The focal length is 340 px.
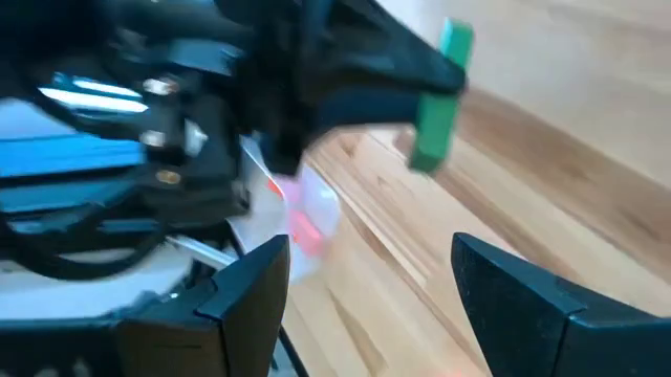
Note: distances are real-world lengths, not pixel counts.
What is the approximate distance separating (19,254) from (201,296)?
53.2 centimetres

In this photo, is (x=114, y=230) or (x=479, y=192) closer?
(x=479, y=192)

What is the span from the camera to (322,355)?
0.43 meters

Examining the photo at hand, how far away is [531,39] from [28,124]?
11.446 feet

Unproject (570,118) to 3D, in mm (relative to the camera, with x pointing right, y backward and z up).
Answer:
(157, -232, 48)

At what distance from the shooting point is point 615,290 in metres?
0.21

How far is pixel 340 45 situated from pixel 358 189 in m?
0.25

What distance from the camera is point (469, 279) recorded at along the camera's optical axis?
3.66 inches

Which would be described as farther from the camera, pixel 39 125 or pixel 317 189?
pixel 39 125

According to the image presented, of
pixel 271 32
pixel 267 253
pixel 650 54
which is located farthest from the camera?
pixel 650 54

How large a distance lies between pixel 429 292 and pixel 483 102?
0.17 m

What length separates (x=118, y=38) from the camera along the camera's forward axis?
14.2 centimetres

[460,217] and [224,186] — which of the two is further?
[460,217]

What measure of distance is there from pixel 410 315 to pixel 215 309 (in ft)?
0.99

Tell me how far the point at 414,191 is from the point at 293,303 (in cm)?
25.7

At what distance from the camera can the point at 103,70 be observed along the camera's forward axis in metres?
0.15

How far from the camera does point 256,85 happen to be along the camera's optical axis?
14.7 centimetres

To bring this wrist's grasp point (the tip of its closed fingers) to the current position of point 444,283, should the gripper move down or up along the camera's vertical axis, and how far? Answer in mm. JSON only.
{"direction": "down", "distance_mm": 66}

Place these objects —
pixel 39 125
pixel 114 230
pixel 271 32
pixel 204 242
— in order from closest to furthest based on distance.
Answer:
pixel 271 32
pixel 114 230
pixel 204 242
pixel 39 125

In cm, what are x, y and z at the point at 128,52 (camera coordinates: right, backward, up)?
(-9.1, -14.4, 5.8)

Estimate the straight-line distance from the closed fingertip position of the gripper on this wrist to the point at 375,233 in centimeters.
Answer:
25.7

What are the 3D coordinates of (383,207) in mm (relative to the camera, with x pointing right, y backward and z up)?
(43, -356, -20)

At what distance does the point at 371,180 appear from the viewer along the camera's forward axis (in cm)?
36.7

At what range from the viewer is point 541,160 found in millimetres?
245

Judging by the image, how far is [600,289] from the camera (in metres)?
0.22

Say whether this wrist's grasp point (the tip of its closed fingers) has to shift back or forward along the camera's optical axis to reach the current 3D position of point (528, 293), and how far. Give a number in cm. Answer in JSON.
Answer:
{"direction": "back", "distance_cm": 4.1}

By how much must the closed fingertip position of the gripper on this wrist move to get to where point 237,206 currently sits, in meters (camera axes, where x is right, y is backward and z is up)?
(-0.059, -0.047, 0.010)
